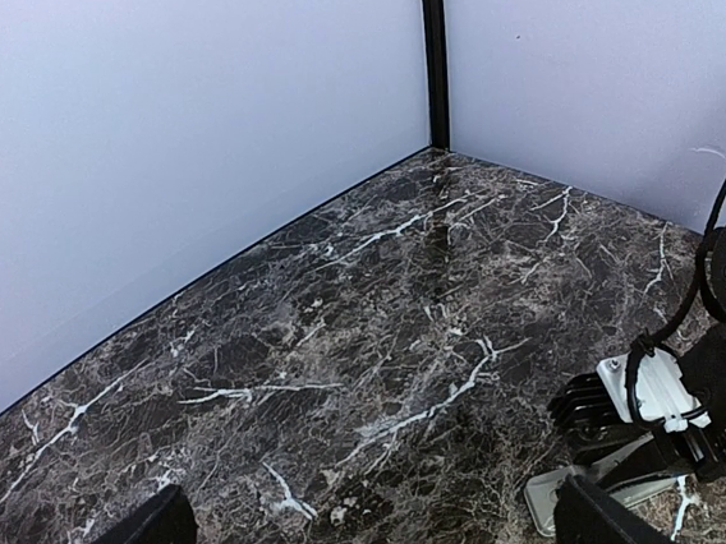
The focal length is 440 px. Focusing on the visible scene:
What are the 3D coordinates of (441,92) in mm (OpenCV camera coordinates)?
(161, -369, 843)

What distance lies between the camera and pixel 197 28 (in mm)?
474

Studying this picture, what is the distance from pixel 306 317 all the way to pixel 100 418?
0.263 metres

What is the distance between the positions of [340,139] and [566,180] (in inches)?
16.74

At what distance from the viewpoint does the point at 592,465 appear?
271 mm

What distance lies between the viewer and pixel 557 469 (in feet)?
0.972

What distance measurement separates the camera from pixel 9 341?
1.383ft

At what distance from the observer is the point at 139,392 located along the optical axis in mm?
426

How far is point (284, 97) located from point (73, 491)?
0.573 meters

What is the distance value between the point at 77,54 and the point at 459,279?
524mm

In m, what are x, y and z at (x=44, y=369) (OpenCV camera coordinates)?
(-0.424, 0.128, 0.467)

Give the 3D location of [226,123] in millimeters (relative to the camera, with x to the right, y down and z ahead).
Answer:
(-186, -204, 558)

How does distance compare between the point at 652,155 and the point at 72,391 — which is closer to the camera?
the point at 72,391

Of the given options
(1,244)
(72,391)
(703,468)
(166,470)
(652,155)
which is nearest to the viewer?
(703,468)

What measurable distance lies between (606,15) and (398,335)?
1.955 ft

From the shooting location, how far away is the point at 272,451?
359 millimetres

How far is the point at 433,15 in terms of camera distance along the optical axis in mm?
747

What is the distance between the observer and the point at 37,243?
42.1 centimetres

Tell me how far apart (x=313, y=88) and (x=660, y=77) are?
21.71 inches

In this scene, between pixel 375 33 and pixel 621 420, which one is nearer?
pixel 621 420

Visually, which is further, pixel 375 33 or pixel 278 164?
pixel 375 33

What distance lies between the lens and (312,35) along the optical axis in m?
0.600

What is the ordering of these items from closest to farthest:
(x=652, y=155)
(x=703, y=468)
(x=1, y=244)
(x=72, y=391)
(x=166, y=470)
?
(x=703, y=468), (x=166, y=470), (x=1, y=244), (x=72, y=391), (x=652, y=155)
